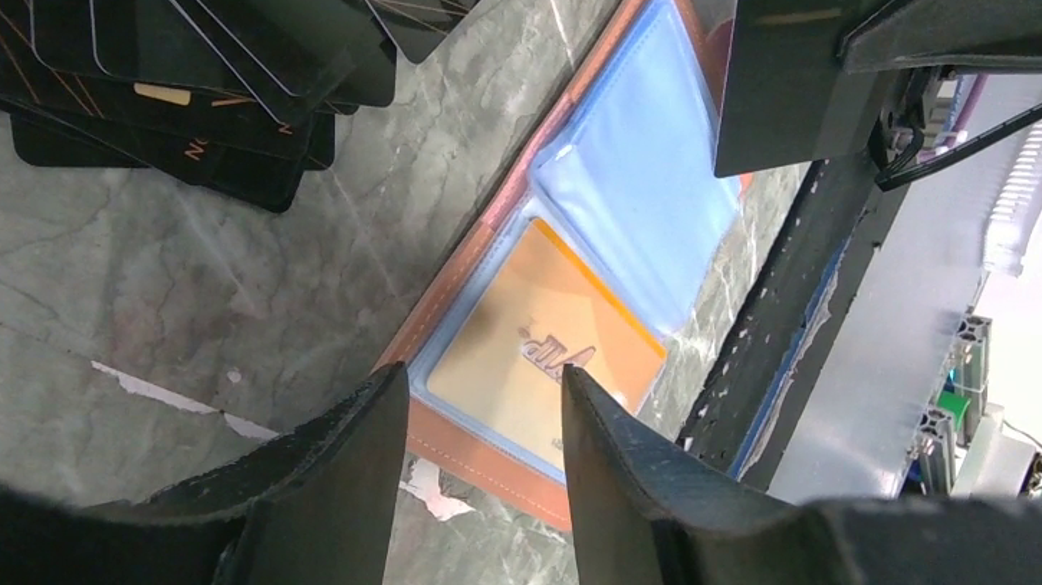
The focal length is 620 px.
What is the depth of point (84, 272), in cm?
10.5
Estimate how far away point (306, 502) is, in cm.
7.0
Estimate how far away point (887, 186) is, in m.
0.353
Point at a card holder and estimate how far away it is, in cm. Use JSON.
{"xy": [625, 184], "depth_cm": 18.7}
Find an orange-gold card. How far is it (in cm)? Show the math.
Location: (549, 321)
Edge pixels: (504, 436), (604, 285)
Size in pixels = √((604 − 504)² + (436 − 285)²) = 181 px
Actual size ≈ 5.5 cm
Depth = focal length × actual size ÷ size in pixels = 620 × 5.5 ÷ 181 = 18.8 cm
